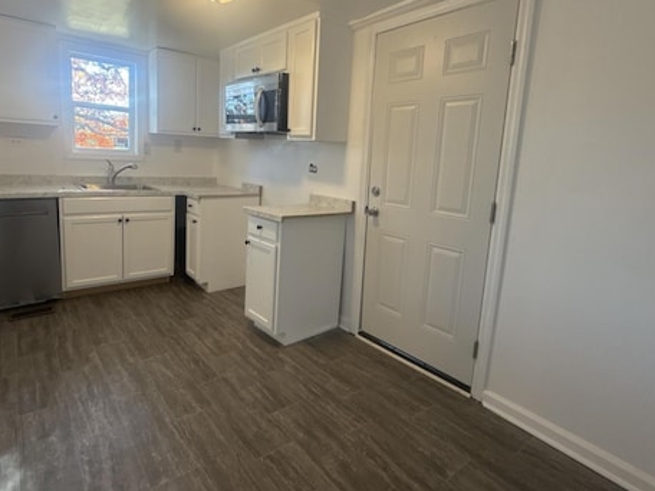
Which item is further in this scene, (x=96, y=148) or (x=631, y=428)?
(x=96, y=148)

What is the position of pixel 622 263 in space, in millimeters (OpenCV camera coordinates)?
(1162, 62, 1731)

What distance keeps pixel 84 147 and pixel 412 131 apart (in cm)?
287

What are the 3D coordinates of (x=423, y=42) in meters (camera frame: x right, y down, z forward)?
(0.54, -1.18, 2.29)

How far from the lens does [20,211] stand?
261cm

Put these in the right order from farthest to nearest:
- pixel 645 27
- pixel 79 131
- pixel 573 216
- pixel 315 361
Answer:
pixel 79 131 → pixel 315 361 → pixel 573 216 → pixel 645 27

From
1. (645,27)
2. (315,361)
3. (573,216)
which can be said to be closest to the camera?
(645,27)

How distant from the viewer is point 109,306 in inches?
117

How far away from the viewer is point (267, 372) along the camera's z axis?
2.33m

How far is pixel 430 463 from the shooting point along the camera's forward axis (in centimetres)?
181

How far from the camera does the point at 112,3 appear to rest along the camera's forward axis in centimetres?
230

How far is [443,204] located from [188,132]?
8.29 ft

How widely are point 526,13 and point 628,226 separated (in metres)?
1.04

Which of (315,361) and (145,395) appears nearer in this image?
(145,395)

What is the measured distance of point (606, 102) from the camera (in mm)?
1699

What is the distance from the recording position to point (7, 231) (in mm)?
2568

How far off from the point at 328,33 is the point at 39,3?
6.18 feet

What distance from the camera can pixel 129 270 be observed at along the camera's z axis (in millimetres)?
3230

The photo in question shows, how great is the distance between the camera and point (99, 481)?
1493 mm

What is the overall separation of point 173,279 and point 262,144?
5.03 ft

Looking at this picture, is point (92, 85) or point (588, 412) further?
point (92, 85)

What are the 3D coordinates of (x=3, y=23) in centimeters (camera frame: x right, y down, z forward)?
(-230, -157, 247)

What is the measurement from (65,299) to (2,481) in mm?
1864
